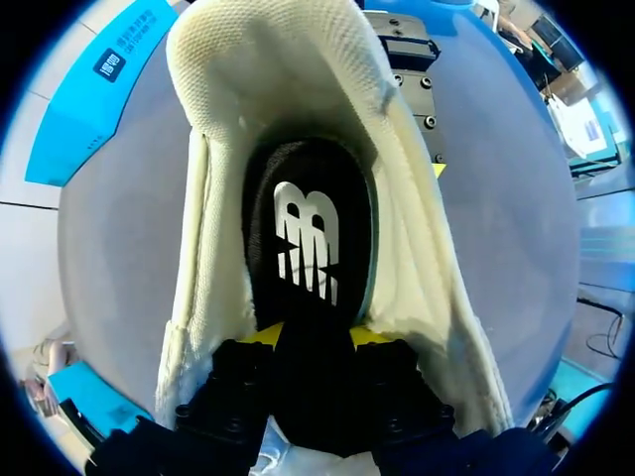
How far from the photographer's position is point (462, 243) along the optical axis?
12.5cm

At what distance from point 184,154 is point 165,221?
0.198 feet

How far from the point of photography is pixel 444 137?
0.126 meters

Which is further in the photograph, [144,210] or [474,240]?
[144,210]

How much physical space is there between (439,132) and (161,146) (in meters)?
0.247

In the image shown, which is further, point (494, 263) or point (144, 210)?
point (144, 210)

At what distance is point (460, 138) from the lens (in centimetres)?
12.4

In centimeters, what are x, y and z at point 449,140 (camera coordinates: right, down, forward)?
(10.5, -8.0, 12.5)

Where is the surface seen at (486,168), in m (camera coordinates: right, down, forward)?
(0.141, -0.062, 0.122)

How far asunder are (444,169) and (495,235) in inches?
2.69

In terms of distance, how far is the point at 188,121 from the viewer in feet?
0.475

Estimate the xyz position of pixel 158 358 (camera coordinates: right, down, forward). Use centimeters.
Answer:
(-16.4, 12.1, 14.7)

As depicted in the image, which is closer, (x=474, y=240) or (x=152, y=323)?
(x=474, y=240)

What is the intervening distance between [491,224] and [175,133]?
0.287m

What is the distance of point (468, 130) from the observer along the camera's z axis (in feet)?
0.404

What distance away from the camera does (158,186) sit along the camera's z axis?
0.480 ft

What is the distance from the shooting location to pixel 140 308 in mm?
148

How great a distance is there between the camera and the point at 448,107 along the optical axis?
125mm

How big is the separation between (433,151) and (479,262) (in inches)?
3.56

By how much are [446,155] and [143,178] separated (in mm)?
271

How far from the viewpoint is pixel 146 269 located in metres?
0.147
